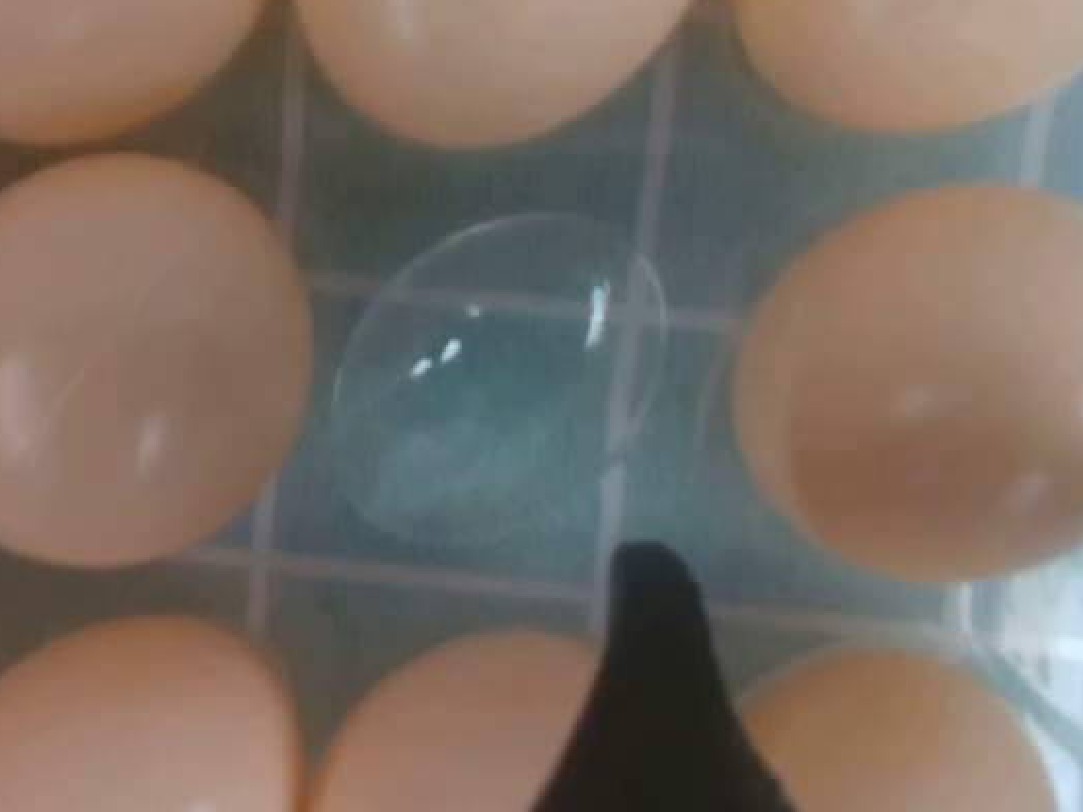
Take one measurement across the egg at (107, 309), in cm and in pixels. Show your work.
Physical span ≈ 4.7 cm
Edge pixels: (107, 157), (107, 566)
Apparent span = 566 - 157 = 409 px
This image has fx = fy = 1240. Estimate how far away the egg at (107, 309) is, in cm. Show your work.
Depth = focal length × physical span / apparent span = 1240 × 4.7 / 409 = 14.2 cm
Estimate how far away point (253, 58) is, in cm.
17.1
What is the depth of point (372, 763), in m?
0.148
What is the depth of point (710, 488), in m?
0.177
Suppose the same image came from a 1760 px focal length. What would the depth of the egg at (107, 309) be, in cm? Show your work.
Depth = focal length × physical span / apparent span = 1760 × 4.7 / 409 = 20.2 cm
